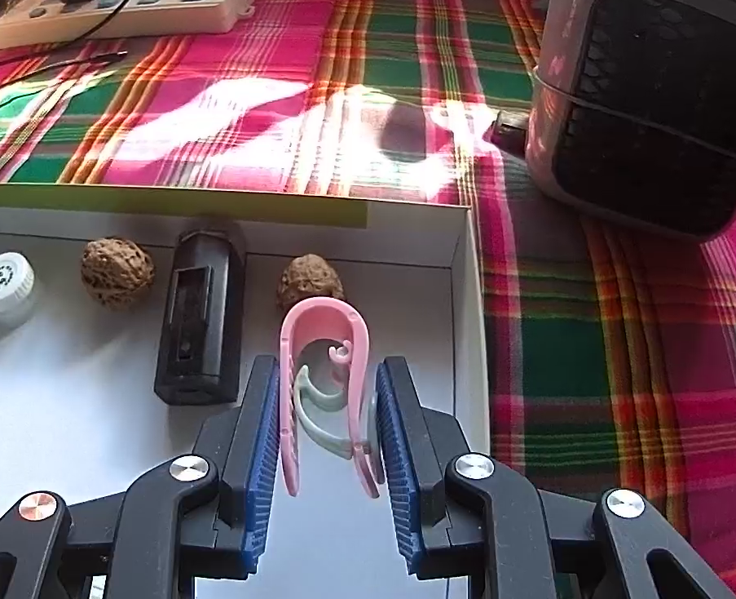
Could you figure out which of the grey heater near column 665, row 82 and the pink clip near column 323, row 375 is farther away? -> The grey heater.
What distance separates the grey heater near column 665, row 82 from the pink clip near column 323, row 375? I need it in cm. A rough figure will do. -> ~16 centimeters.
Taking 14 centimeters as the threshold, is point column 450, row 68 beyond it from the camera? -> Yes.
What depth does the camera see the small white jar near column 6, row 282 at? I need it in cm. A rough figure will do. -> ~17 centimeters.
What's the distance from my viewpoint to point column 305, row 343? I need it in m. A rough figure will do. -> ~0.13 meters.
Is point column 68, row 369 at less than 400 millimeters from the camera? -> Yes.
